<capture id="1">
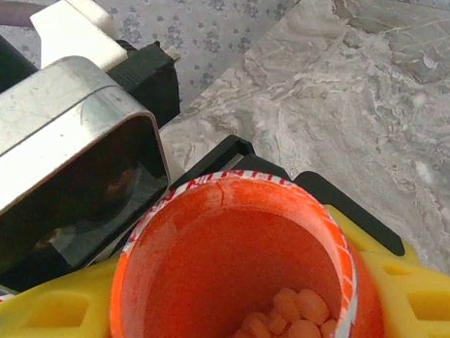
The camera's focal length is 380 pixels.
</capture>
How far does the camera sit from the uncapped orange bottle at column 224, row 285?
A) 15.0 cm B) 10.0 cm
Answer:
B)
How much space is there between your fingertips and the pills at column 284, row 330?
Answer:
2.3 cm.
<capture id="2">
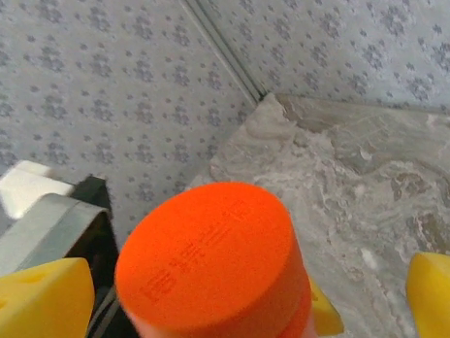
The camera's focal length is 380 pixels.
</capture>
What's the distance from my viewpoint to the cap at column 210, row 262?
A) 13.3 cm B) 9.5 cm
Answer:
B)
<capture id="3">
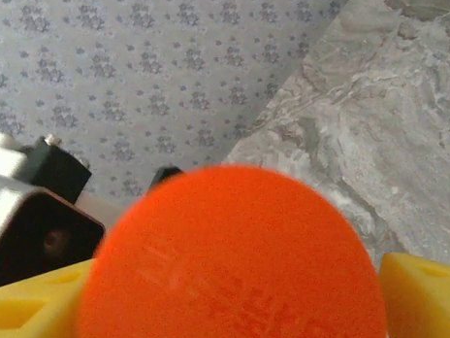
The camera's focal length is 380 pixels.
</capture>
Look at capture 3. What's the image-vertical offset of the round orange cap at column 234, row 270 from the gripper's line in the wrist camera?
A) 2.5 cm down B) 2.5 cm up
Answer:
B)
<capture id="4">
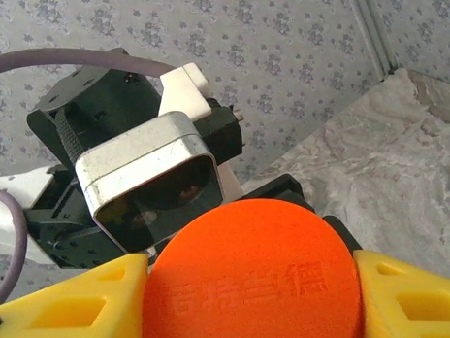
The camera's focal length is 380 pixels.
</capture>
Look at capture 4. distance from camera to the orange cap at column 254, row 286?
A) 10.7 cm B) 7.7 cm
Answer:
B)
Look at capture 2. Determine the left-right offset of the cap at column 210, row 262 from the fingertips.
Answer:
1.0 cm left.
